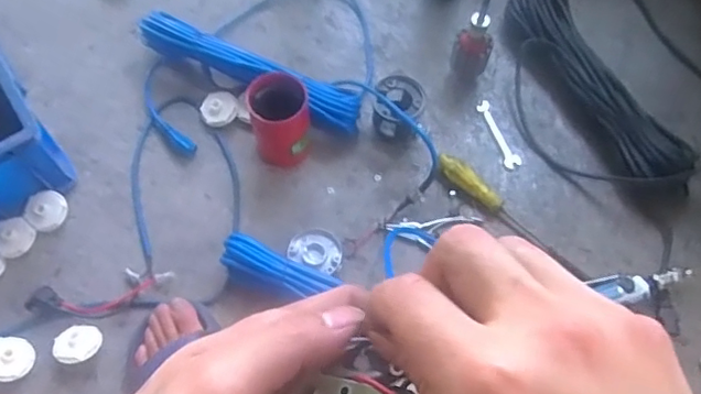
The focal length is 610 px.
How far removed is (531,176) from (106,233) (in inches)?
23.53

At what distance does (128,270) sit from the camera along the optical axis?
0.805 m

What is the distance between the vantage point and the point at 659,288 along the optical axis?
786 millimetres

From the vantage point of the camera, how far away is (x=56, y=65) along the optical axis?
0.952m

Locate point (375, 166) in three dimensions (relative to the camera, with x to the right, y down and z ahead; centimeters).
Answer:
(3.5, -4.3, 87.6)

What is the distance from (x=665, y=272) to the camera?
79.2 cm

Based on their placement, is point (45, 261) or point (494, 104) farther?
point (494, 104)

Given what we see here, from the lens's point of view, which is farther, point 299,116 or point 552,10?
point 552,10

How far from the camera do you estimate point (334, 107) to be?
33.43 inches

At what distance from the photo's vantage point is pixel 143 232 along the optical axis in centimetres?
83.6

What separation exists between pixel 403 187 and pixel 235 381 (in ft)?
2.186

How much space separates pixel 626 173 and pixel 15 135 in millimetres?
794

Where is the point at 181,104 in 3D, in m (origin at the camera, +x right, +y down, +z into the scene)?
(-0.251, -0.138, 0.910)

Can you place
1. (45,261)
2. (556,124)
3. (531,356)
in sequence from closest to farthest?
(531,356) < (45,261) < (556,124)

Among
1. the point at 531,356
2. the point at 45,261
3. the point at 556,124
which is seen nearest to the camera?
the point at 531,356

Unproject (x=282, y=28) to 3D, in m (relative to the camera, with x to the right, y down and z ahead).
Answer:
(-0.108, -0.268, 0.974)

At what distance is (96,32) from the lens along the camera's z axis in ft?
3.210

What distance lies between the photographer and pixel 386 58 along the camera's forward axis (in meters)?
0.960

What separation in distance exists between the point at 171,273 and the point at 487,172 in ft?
1.509

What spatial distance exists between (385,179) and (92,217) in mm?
407

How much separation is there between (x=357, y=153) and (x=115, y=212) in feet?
1.139

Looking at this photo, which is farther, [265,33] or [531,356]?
[265,33]

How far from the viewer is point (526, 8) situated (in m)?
0.951
